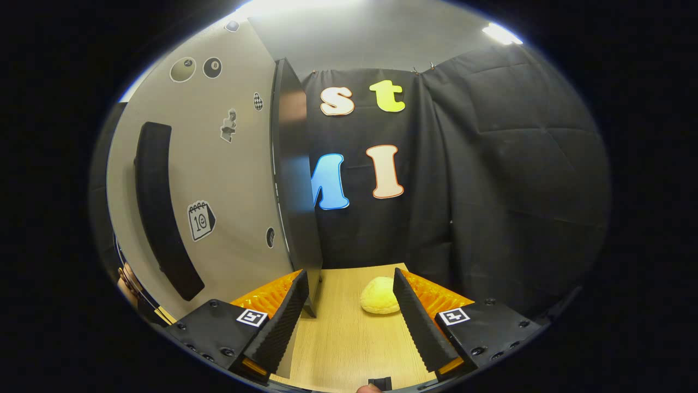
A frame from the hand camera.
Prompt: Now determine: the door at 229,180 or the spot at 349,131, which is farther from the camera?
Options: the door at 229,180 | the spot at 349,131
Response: the spot at 349,131

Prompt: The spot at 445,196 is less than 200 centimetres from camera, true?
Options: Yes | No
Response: Yes

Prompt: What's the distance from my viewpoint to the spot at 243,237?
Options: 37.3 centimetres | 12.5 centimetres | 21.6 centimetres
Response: 21.6 centimetres

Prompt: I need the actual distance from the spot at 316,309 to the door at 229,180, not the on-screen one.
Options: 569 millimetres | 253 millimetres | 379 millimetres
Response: 569 millimetres

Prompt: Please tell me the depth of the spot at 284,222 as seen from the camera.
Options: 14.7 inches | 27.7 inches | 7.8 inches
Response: 14.7 inches

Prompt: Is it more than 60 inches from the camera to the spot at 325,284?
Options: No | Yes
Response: No

